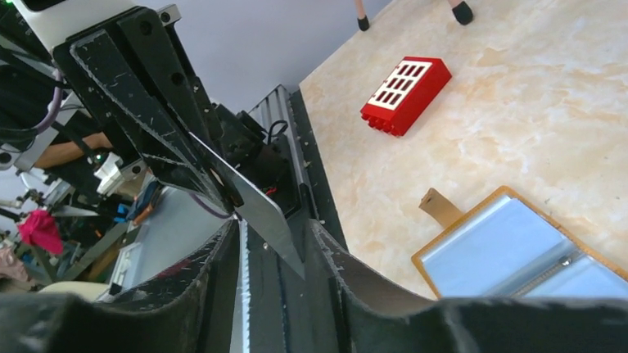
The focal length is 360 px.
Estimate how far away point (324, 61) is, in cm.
77.5
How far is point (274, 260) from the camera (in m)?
0.462
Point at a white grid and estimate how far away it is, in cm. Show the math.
Position in the image: (397, 85)
Edges: (380, 107), (417, 61)
Span in the image = √((417 - 380)² + (107 - 61)²) = 59 px
Real span ≈ 7.4 cm
Distance from the camera = focal length × real span / span in the image = 360 × 7.4 / 59 = 45.2 cm
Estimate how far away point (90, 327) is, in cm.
3.2
